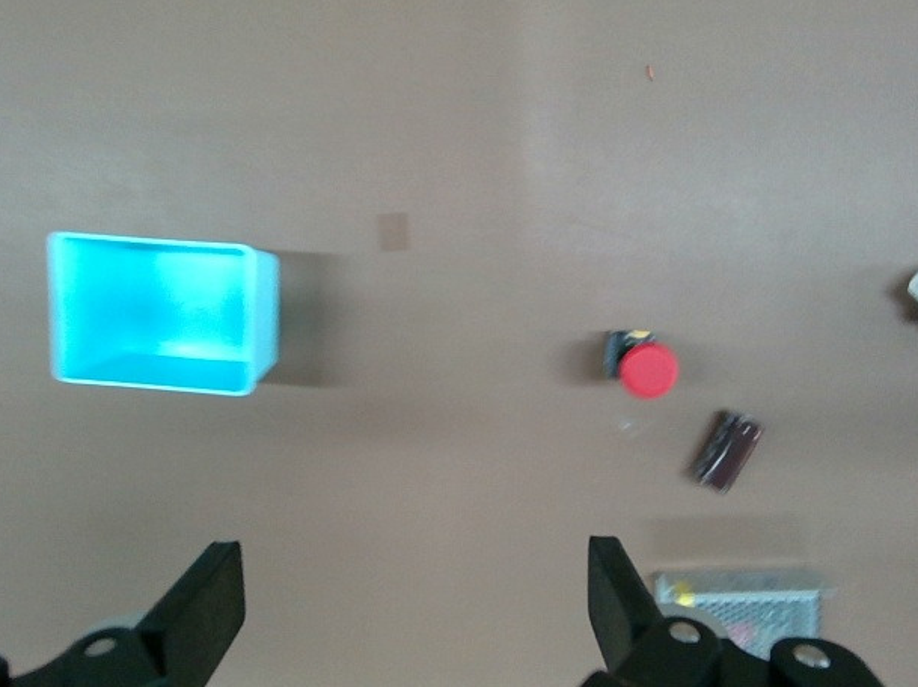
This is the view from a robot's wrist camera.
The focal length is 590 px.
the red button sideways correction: right 14.3 cm
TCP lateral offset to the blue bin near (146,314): left 24.6 cm
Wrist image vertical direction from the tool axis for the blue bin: up
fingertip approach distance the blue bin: 32.3 cm
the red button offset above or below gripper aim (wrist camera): up 1.8 cm
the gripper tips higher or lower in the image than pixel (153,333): lower
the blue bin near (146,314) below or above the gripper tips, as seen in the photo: above
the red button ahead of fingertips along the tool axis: 23.6 cm
